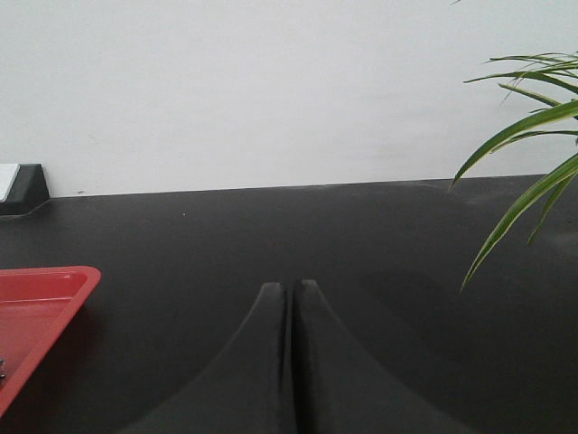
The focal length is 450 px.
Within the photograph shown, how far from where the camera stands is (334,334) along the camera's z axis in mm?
89

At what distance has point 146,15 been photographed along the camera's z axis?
2.513 feet

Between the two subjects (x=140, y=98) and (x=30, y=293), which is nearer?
(x=30, y=293)

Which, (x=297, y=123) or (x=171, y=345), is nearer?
(x=171, y=345)

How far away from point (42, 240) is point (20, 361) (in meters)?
0.315

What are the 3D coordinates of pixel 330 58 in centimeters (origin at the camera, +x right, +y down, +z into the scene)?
(7.6, -25.7, 79.9)

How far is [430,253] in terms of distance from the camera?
1.904 feet

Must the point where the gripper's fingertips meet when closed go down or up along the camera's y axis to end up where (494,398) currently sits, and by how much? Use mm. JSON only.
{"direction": "down", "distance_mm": 123}

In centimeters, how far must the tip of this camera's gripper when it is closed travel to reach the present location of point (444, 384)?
30.2

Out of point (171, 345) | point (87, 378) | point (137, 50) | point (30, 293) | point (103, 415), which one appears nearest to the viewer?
point (103, 415)

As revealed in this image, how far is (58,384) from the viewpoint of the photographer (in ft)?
1.251

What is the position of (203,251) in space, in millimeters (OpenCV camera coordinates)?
(-116, 68, 614)

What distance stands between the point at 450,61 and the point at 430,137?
139 mm

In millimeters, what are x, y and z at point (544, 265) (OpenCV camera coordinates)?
(306, 76, 541)

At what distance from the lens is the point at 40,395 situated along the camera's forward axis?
36.9cm

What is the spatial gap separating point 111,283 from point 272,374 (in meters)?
0.520

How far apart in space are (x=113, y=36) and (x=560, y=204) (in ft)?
2.610

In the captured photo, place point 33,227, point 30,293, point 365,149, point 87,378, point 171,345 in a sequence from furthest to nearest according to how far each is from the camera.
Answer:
point 365,149 > point 33,227 > point 30,293 > point 171,345 > point 87,378

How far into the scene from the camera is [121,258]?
60.9 centimetres

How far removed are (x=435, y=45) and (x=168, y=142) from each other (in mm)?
516

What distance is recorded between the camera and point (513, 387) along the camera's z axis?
0.361 m

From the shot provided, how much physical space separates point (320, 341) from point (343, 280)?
0.448 metres

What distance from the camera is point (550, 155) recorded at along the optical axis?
0.872 metres

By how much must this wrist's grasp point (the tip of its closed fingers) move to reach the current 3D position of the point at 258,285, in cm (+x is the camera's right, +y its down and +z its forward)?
(-3.5, 6.7, 40.3)

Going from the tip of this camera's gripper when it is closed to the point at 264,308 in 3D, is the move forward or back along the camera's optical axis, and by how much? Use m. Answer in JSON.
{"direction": "back", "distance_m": 0.021}

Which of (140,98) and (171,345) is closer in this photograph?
(171,345)

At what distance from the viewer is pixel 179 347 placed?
1.388 feet
